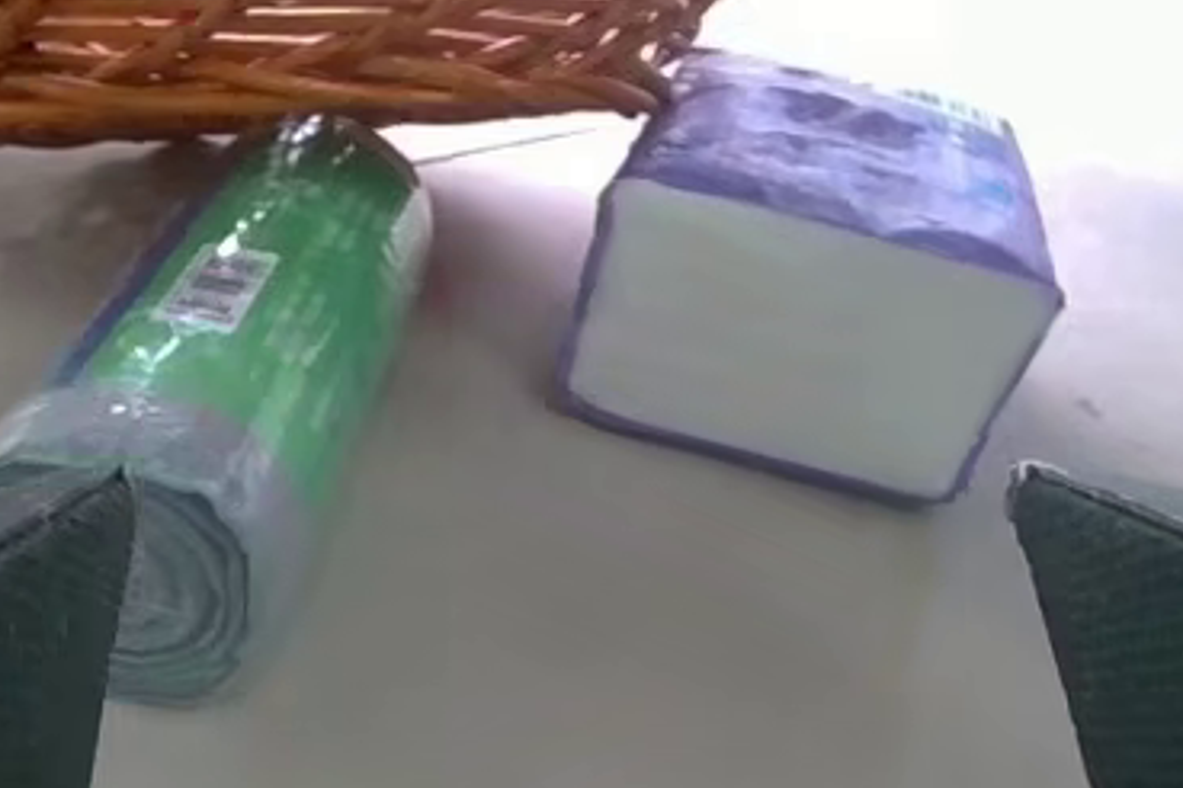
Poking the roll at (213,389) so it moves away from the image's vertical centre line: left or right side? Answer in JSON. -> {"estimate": "right"}
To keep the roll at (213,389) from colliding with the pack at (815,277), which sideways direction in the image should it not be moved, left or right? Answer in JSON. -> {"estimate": "right"}
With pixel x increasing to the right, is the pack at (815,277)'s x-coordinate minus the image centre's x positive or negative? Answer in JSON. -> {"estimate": "positive"}
